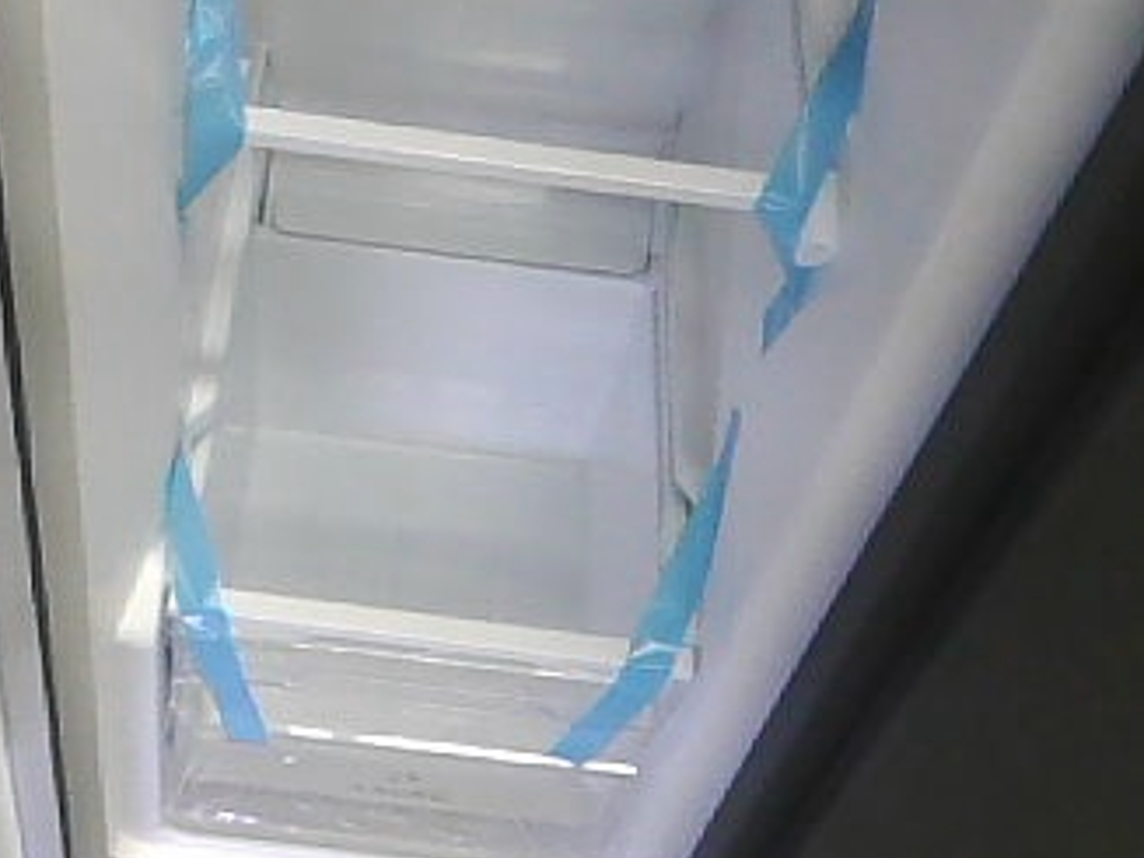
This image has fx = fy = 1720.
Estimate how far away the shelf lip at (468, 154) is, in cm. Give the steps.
True size ≈ 23.4 cm
Endpoints: (251, 126), (757, 193)
Size in the image = √((757 − 251)² + (193 − 126)²) = 510 px
Distance = focal length × true size ÷ size in the image = 1720 × 23.4 ÷ 510 = 78.9 cm
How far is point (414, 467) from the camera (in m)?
1.31
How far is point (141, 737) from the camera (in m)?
1.04
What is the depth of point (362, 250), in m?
1.19
